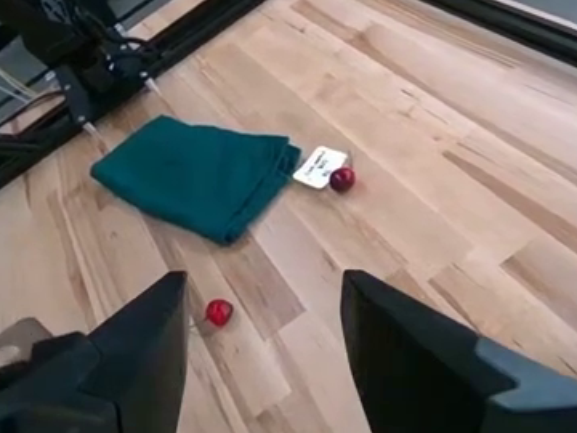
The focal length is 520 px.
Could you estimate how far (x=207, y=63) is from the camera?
0.706 meters

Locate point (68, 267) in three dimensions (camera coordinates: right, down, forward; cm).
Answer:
(-24.9, 5.7, 56.2)

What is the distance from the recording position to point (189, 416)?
414 mm

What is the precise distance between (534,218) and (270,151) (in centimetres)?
24.3

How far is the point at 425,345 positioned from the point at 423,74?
51.6cm

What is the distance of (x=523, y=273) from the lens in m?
0.398

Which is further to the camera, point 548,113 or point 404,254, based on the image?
point 548,113

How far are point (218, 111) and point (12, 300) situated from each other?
1.082ft

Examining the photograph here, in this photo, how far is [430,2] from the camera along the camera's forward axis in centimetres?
61.1

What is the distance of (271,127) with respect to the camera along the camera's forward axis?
0.584 m

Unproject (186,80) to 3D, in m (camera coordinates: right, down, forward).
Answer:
(-0.141, -0.186, 0.700)

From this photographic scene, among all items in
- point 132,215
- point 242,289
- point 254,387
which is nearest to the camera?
point 254,387

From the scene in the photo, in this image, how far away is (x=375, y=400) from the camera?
92mm

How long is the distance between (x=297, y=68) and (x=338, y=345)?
35.7 centimetres

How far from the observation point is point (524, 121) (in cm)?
47.5

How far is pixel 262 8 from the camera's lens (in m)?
0.741

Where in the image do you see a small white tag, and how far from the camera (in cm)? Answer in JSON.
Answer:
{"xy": [321, 165], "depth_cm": 52.2}

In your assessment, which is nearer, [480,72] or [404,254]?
[404,254]
